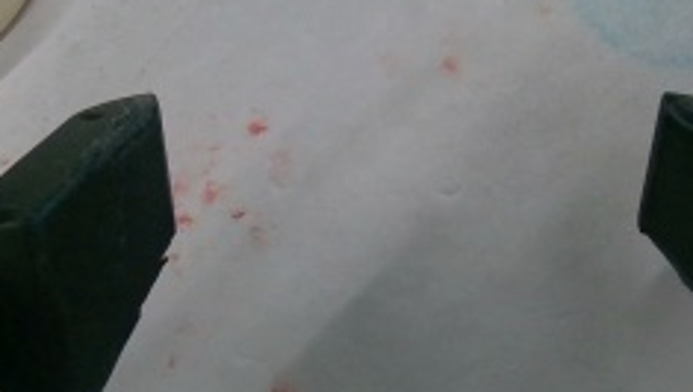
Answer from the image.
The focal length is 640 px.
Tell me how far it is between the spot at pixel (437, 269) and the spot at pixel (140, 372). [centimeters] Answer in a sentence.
The estimated distance from the spot at pixel (140, 372) to the spot at pixel (437, 269) is 6.4 centimeters.
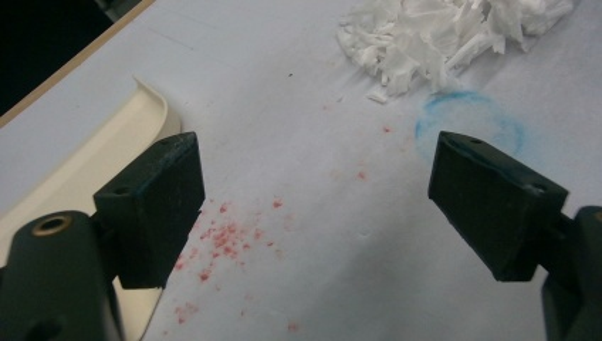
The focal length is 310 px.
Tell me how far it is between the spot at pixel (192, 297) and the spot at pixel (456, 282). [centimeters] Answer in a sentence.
The estimated distance from the spot at pixel (456, 282) to the spot at pixel (192, 297) is 11.8 centimeters.
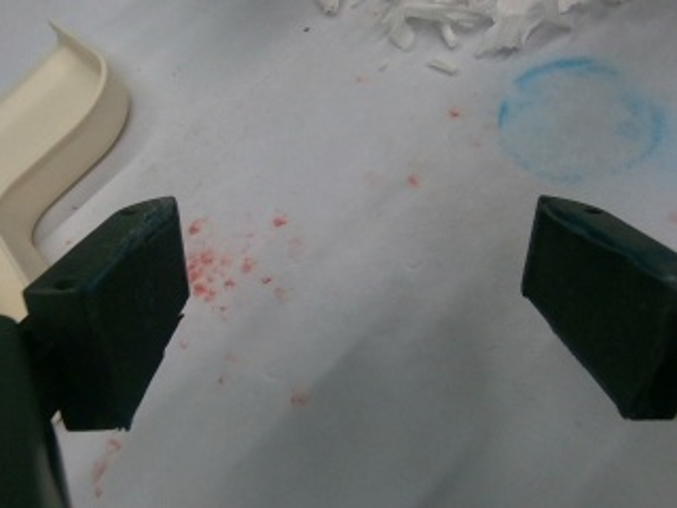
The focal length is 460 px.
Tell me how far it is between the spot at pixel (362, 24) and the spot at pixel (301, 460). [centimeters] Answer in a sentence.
The estimated distance from the spot at pixel (301, 460) to the spot at pixel (362, 24) is 16.6 centimeters.
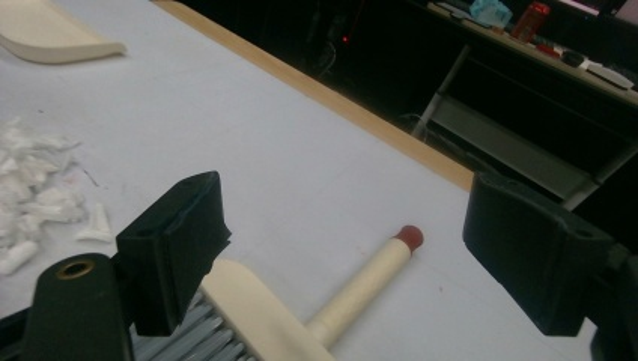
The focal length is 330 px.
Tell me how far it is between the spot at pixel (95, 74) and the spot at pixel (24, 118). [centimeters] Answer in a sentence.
The estimated distance from the spot at pixel (24, 118) to the spot at pixel (95, 74) is 9.8 centimeters.
